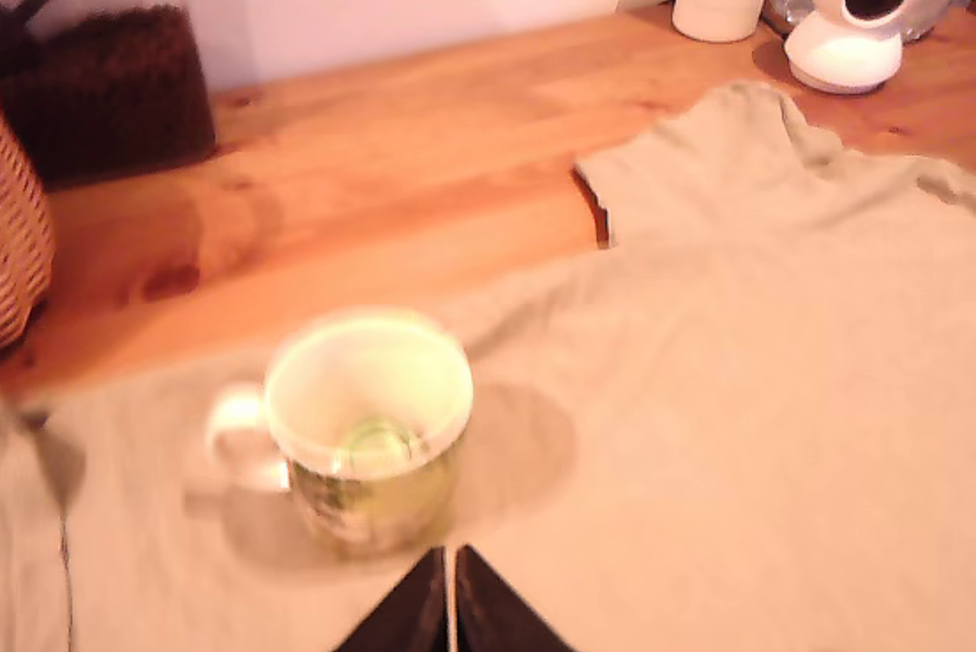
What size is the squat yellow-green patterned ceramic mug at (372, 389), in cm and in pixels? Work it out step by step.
Actual size ≈ 9.3 cm
Edge pixels: (298, 504), (420, 315)
Size in pixels = √((420 − 298)² + (504 − 315)²) = 225 px
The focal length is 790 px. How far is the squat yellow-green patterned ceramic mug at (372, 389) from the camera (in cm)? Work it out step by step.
Depth = focal length × actual size ÷ size in pixels = 790 × 9.3 ÷ 225 = 32.7 cm
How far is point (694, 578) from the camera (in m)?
0.338
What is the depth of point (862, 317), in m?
0.438
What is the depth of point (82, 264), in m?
0.492
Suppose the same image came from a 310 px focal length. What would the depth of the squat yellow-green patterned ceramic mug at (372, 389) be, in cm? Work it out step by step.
Depth = focal length × actual size ÷ size in pixels = 310 × 9.3 ÷ 225 = 12.8 cm
